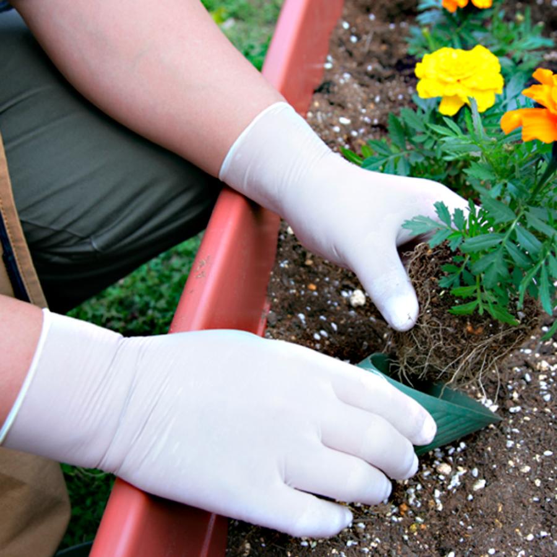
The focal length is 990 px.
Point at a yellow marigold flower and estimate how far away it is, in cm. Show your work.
Location: (460, 78)
Opposite edges: (416, 75), (502, 78)
Apparent span = √((502 − 416)² + (78 − 75)²) = 86 px
Real span ≈ 5.9 cm
Depth = focal length × real span ÷ apparent span = 990 × 5.9 ÷ 86 = 67.9 cm
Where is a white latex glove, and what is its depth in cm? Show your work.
Location: (335, 203)
Opposite edges: (244, 130), (417, 301)
Apparent span = √((417 − 244)² + (301 − 130)²) = 243 px
Real span ≈ 16.9 cm
Depth = focal length × real span ÷ apparent span = 990 × 16.9 ÷ 243 = 68.9 cm
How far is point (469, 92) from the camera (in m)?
0.680
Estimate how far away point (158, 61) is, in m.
0.701
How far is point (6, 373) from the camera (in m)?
0.572
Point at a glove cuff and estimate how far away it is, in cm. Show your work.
Location: (273, 157)
Opposite edges: (244, 194), (302, 119)
Apparent span = √((302 − 244)² + (194 − 119)²) = 95 px
Real span ≈ 6.7 cm
Depth = focal length × real span ÷ apparent span = 990 × 6.7 ÷ 95 = 69.8 cm
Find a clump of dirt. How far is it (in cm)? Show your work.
Location: (453, 332)
Opposite edges: (407, 265), (499, 364)
Apparent span = √((499 − 407)² + (364 − 265)²) = 135 px
Real span ≈ 8.8 cm
Depth = focal length × real span ÷ apparent span = 990 × 8.8 ÷ 135 = 64.5 cm
